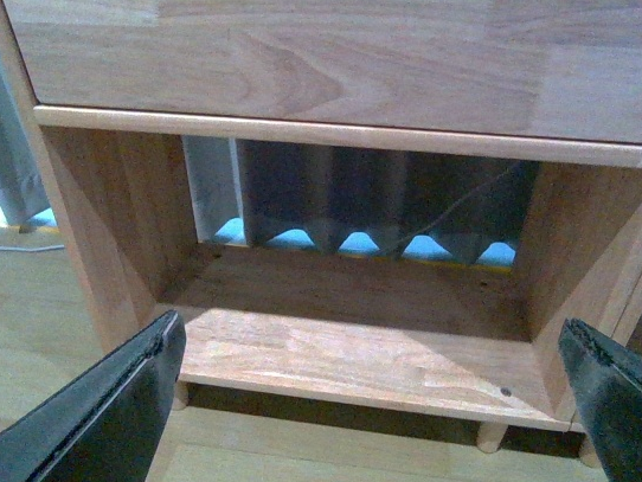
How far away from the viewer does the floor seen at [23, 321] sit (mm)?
950 millimetres
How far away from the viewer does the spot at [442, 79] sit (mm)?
362 millimetres
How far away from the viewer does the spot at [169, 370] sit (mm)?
94 millimetres
